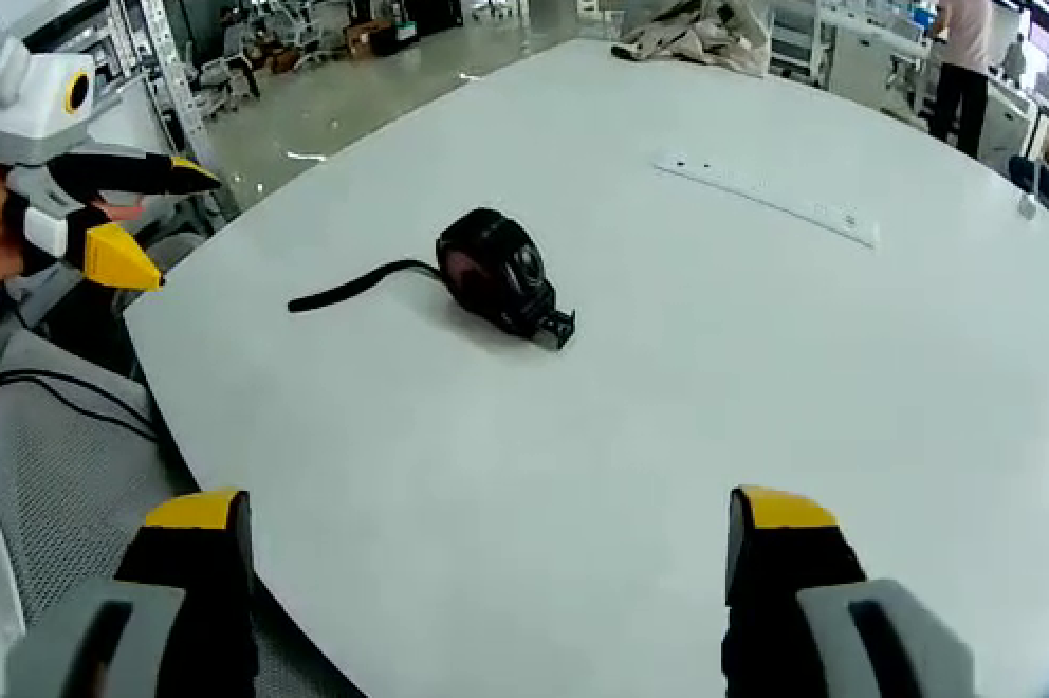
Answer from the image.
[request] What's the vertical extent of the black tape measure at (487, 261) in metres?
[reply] Around 0.084 metres.
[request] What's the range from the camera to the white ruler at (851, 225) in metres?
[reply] Around 0.402 metres.
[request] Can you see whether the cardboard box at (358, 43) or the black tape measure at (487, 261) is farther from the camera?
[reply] The cardboard box.
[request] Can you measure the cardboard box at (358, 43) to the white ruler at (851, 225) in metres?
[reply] Around 4.785 metres.
